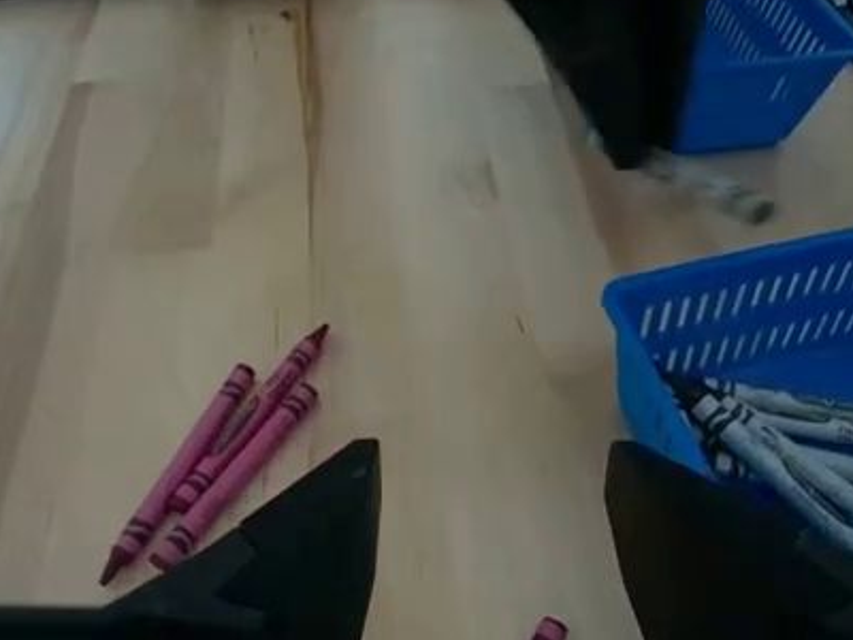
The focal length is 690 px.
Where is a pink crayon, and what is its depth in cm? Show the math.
Pixel: (137, 532)
Edge pixels: (103, 585), (248, 367)
Size in pixels = √((248 - 103)² + (585 - 367)²) = 262 px
True size ≈ 9.0 cm
Distance = focal length × true size / size in pixels = 690 × 9.0 / 262 = 23.7 cm
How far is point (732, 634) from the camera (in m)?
0.07
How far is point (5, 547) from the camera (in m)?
0.23
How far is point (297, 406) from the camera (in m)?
0.26
